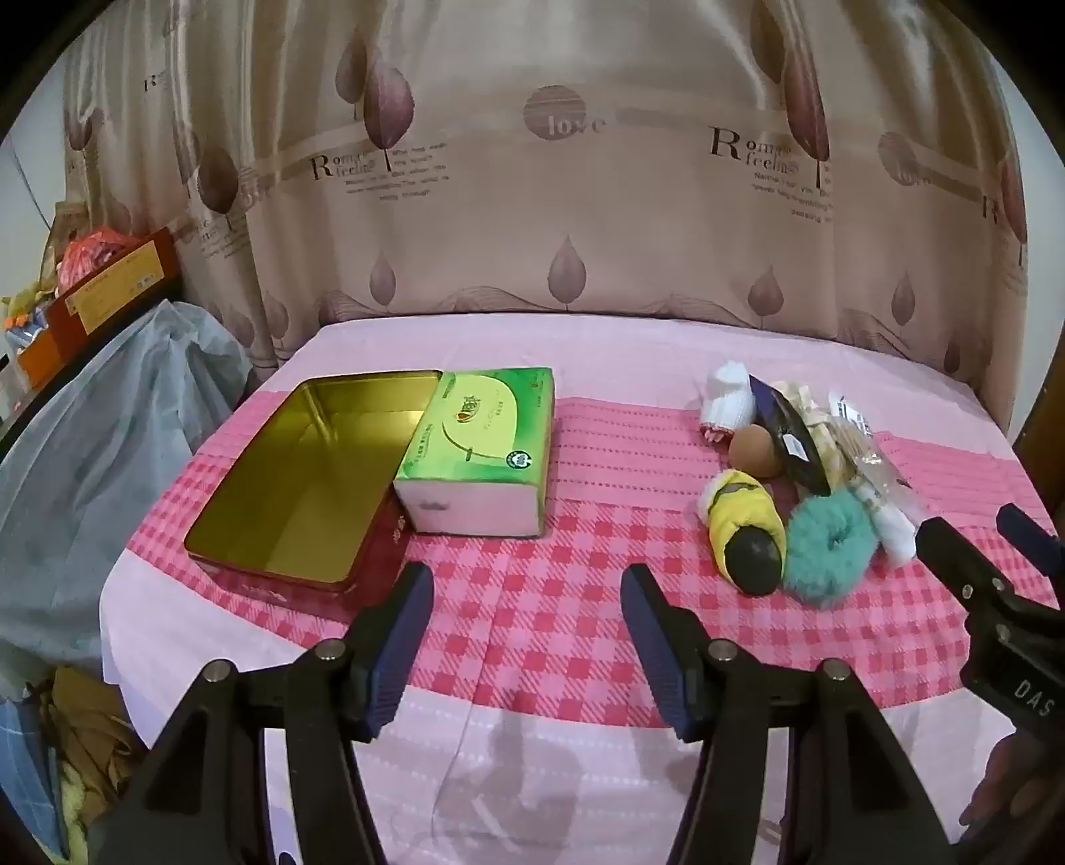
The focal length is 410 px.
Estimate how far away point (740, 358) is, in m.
0.458
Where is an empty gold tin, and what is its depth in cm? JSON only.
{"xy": [300, 480], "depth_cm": 36.5}
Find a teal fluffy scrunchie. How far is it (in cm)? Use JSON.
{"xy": [829, 549], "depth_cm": 22.3}
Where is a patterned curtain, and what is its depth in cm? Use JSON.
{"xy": [533, 200], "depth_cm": 47.7}
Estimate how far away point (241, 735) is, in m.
0.050
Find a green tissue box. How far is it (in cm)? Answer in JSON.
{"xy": [480, 453], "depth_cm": 27.0}
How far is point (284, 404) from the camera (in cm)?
38.1
